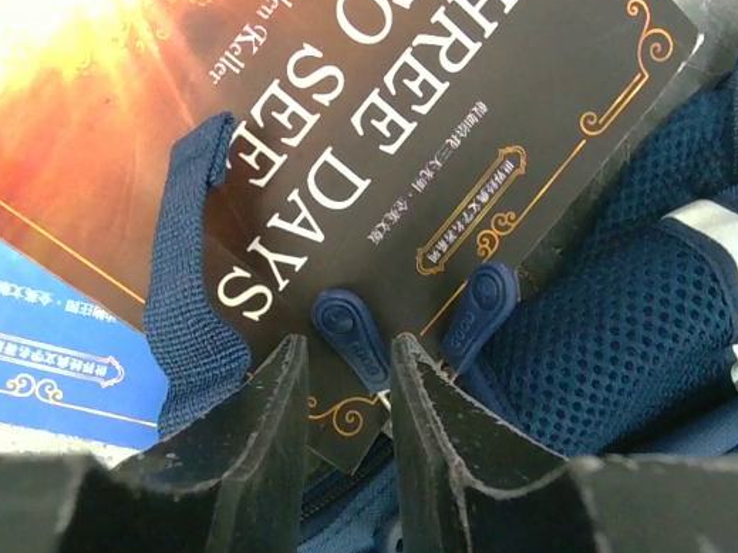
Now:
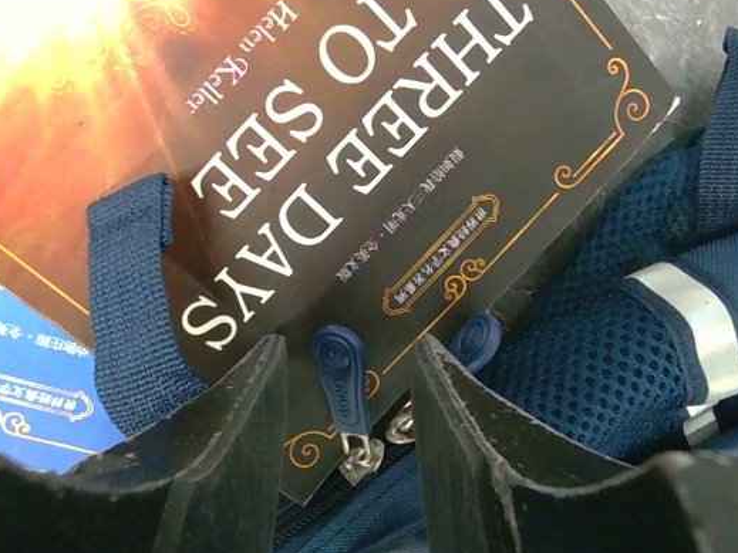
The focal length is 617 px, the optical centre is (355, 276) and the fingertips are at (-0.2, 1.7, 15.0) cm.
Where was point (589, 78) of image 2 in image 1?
[609, 22]
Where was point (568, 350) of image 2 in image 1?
[605, 292]
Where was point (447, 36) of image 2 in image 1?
out of view
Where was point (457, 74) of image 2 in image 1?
[475, 27]
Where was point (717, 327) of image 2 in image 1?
out of view
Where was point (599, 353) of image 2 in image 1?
[638, 291]
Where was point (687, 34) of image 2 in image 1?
out of view
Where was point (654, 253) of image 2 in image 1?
[687, 200]
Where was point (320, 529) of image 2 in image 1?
[364, 489]
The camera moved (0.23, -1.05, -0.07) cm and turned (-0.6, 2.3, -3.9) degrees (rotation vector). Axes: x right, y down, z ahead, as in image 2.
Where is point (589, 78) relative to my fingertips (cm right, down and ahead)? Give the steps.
Same point in image 1: (609, 22)
Lens distortion: small
With the camera's turn undone = (609, 22) rotated by (0.6, -2.3, 3.9) degrees = (598, 35)
Disparity in y = 35 - 78 = -43 px
Pixels from centre = 35 - 276 = -241 px
Depth = (focal length * move down - pixels from centre * move ahead) / disparity = (617 * (-1.05) - (-241) * (-0.07)) / (-43) = (-647.85 - 16.87) / (-43) = -664.72 / (-43) = 15.5 cm
Right of the camera = (x - centre x) * depth / focal length = (589 - 355) * 15.5 / 617 = 5.9 cm
Down from the camera = (y - centre y) * depth / focal length = (78 - 276) * 15.5 / 617 = -5.0 cm
Offset = (right, down, depth) - fingertips = (5.9, -5.0, 15.5) - (-0.2, 1.7, 15.0) = (6.1, -6.7, 0.5) cm
Would closing now pinch that exact spot? no
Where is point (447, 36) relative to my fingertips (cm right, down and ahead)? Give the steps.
Same point in image 1: out of view, so can't triangulate
Depth ≈ 14.2 cm
Right of the camera = (x - centre x) * depth / focal length = (447 - 355) * 14.2 / 617 = 2.1 cm
Down from the camera = (y - centre y) * depth / focal length = (36 - 276) * 14.2 / 617 = -5.5 cm
Offset = (right, down, depth) - fingertips = (2.1, -5.5, 14.2) - (-0.2, 1.7, 15.0) = (2.3, -7.2, -0.8) cm
Would closing now pinch that exact spot? no
